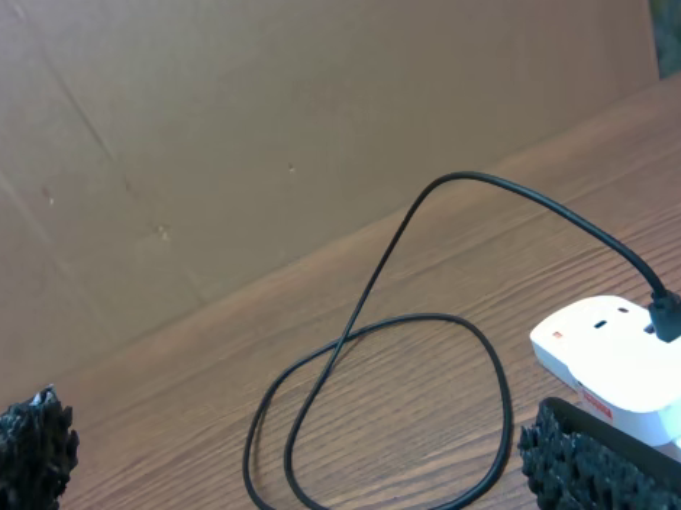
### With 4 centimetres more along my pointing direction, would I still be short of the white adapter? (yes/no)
yes

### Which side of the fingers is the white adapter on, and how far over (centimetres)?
15.4 centimetres right

